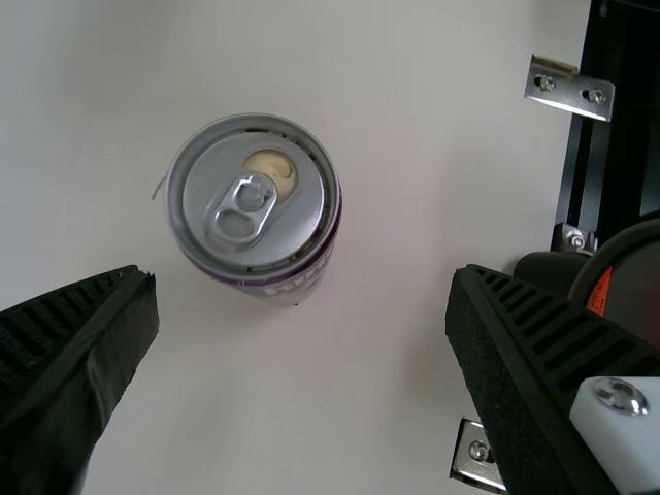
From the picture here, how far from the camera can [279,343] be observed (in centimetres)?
26.5

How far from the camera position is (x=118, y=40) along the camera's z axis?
0.299m

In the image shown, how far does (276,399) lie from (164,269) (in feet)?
0.373

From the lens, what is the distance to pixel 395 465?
255mm

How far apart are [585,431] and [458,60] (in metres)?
0.307

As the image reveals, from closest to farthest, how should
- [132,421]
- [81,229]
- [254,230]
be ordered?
1. [254,230]
2. [132,421]
3. [81,229]

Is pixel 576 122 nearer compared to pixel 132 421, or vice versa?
pixel 132 421

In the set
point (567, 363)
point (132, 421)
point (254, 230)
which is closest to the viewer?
point (567, 363)

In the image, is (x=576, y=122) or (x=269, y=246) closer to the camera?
(x=269, y=246)

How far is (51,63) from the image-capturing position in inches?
11.54

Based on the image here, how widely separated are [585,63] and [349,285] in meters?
0.264

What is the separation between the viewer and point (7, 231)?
0.883 ft

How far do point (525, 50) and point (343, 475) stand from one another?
34.0 cm

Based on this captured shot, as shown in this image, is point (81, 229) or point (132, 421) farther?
point (81, 229)

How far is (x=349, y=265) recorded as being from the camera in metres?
0.277

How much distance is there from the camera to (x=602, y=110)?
313 mm

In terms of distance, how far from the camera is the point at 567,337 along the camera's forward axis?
0.266ft

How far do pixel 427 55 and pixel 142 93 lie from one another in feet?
0.711

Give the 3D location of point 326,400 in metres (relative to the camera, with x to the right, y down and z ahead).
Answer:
(-0.002, 0.103, 0.260)

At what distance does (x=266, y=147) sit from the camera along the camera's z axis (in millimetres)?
131

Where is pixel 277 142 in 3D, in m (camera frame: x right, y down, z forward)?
(-0.017, -0.032, 0.131)

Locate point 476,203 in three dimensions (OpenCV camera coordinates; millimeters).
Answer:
(106, -27, 290)
